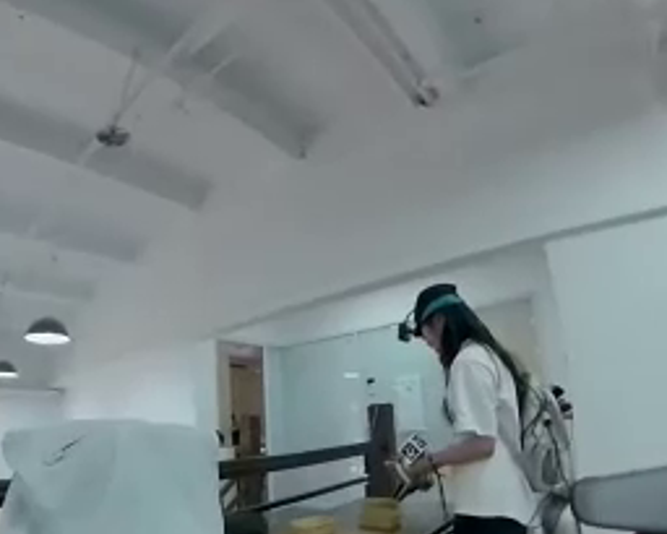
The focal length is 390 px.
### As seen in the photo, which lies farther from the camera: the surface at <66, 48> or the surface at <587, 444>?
surface at <66, 48>

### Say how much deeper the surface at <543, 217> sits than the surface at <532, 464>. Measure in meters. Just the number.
1.19

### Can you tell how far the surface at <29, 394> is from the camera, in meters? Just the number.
6.09

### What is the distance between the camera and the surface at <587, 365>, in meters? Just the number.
2.23

